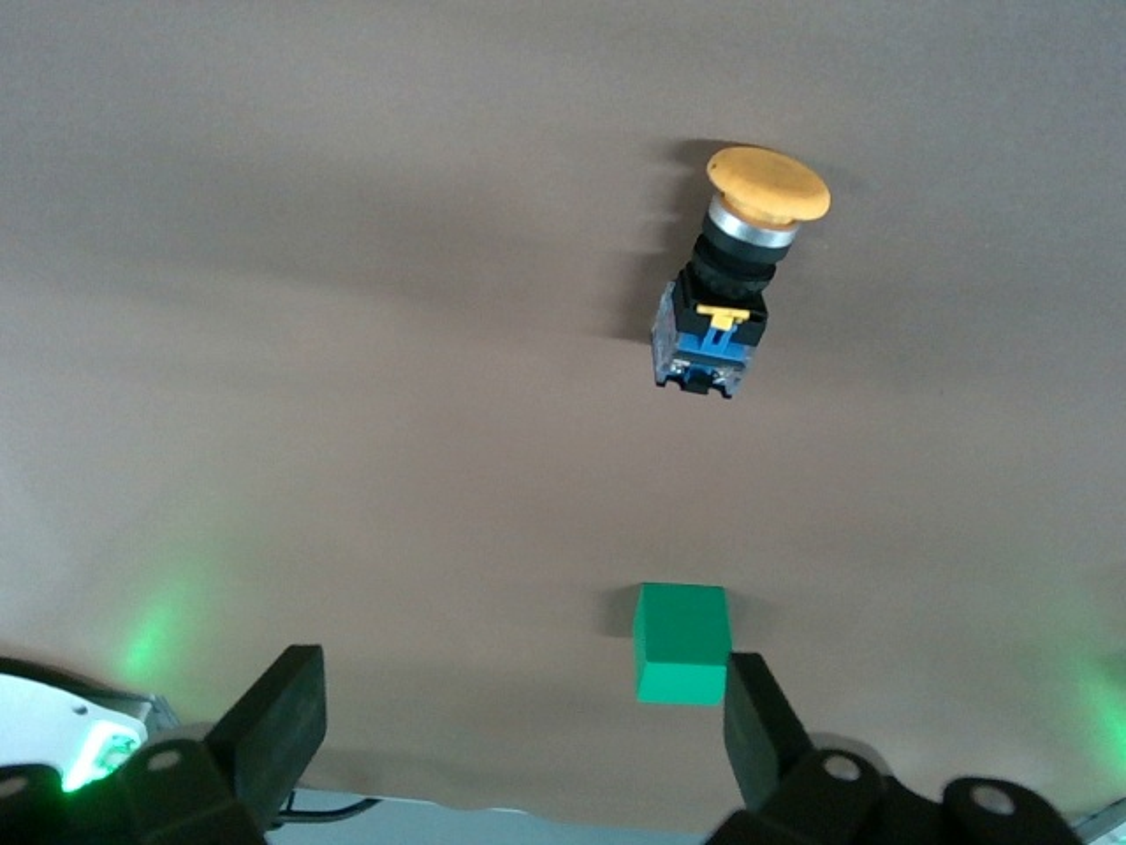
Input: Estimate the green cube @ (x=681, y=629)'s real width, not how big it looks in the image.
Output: 5.2 cm
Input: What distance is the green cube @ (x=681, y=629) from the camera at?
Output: 37.8 cm
